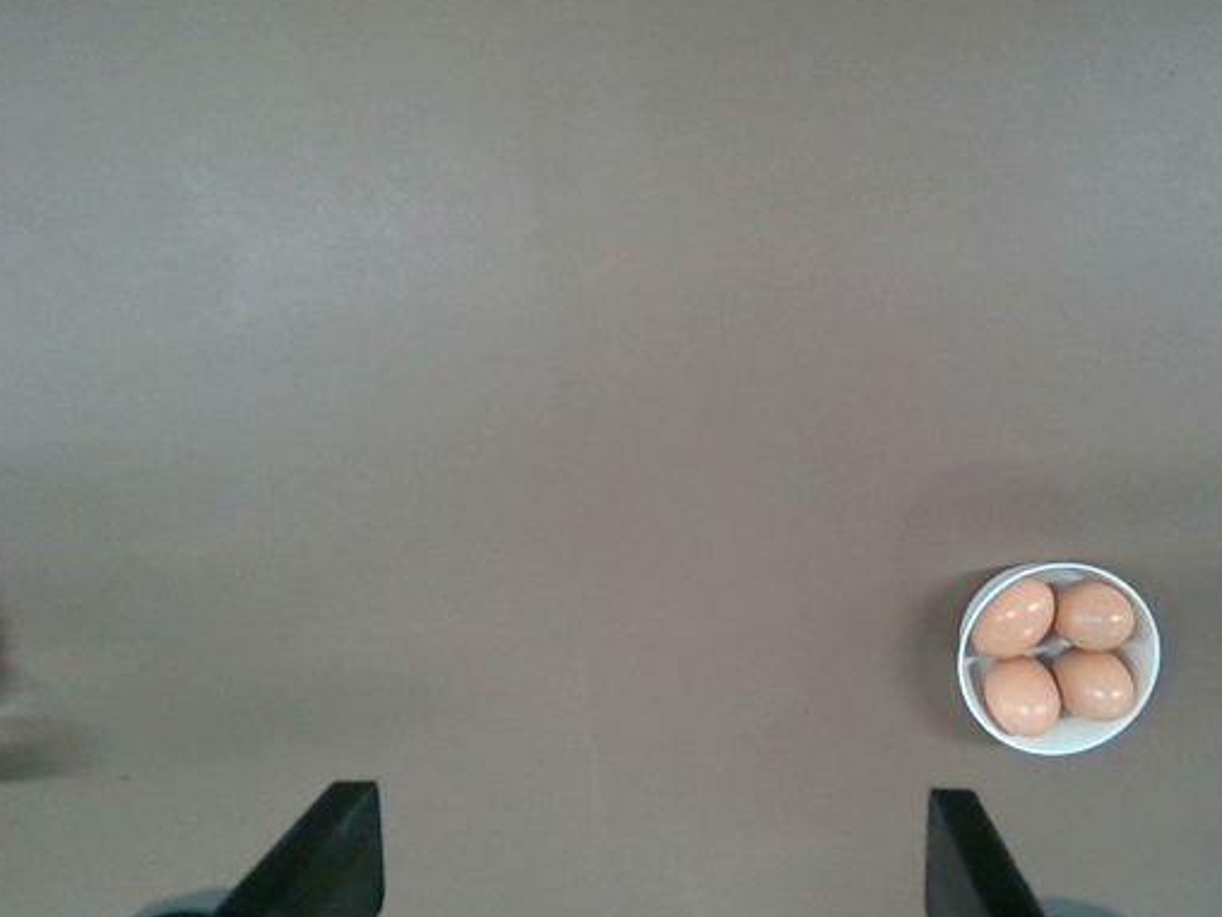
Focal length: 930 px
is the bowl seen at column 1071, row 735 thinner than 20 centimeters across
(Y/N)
Y

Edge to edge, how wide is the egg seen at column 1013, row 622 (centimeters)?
5.3

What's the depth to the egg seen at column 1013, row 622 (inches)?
21.4

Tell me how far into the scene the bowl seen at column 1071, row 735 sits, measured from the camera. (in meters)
0.563

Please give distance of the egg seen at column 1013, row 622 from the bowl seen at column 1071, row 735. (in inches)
3.4

